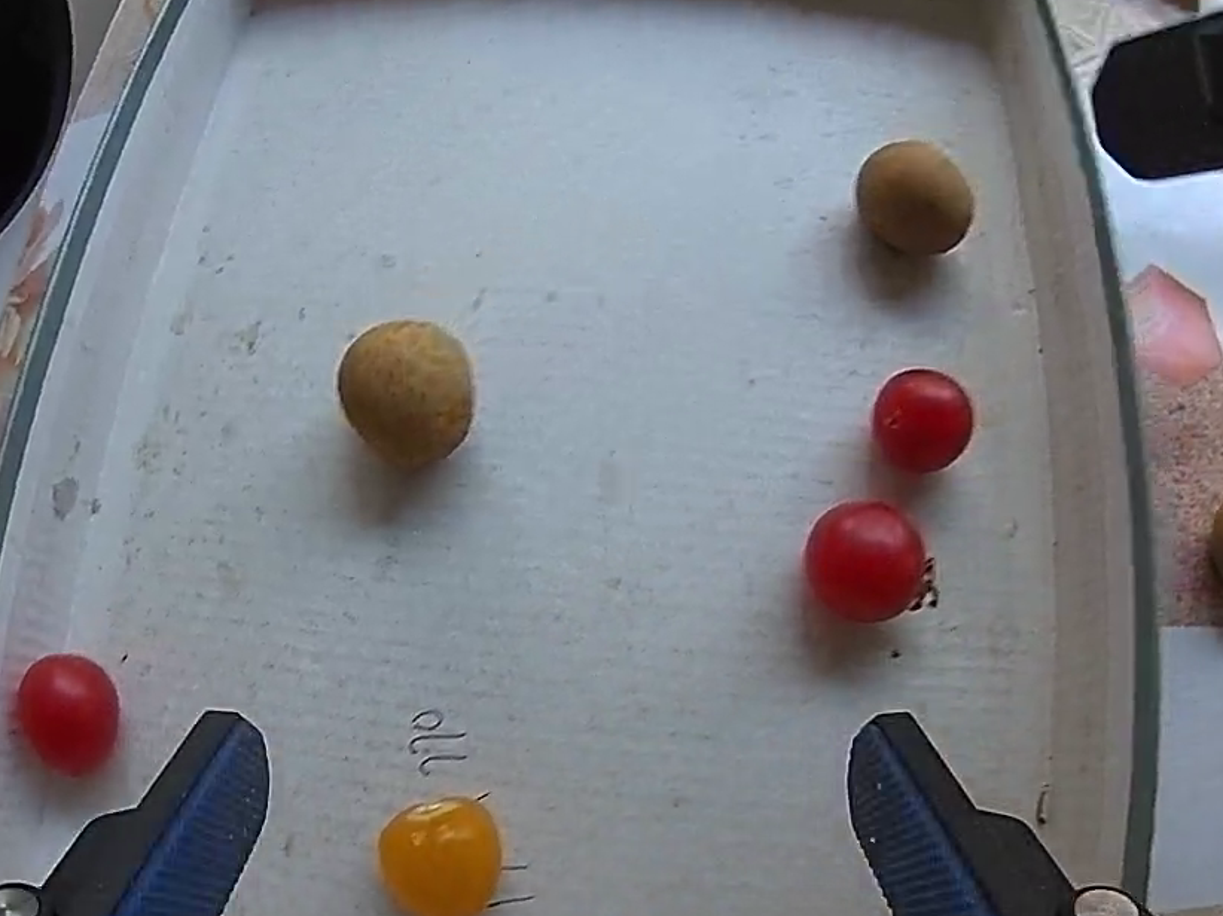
Quick check: width of the tan round fruit located at [402, 372] in inches? 1.0
Depth comparison between the tan round fruit located at [402, 372] and the white tray: which is farther? white tray
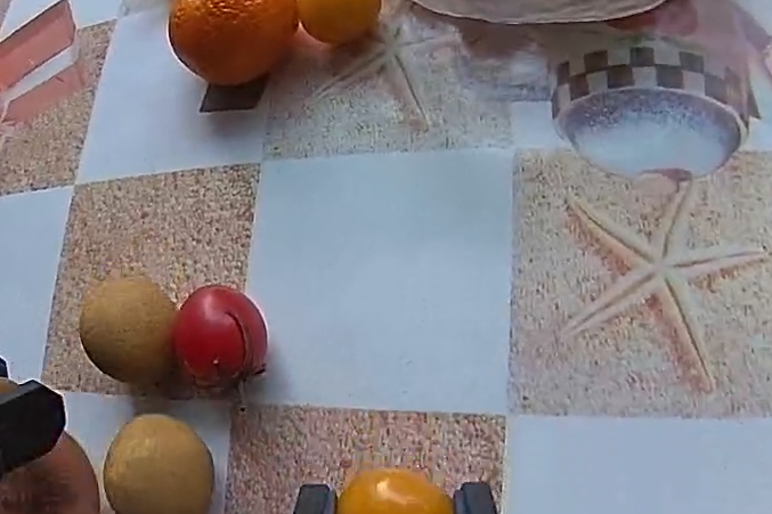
Quick check: width of the red tomato located at [220, 332] in inches? 0.9
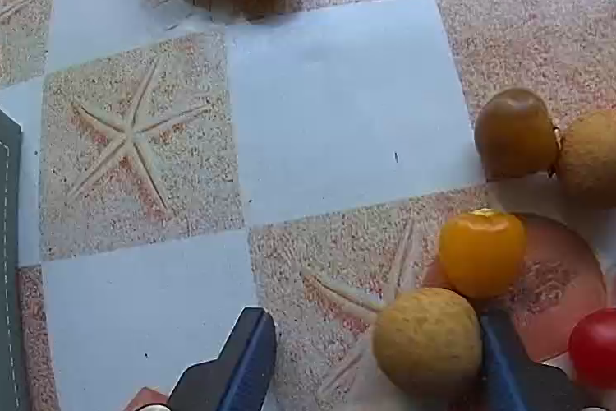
Quick check: width of the yellow tomato located at [481, 247] in inches? 0.8
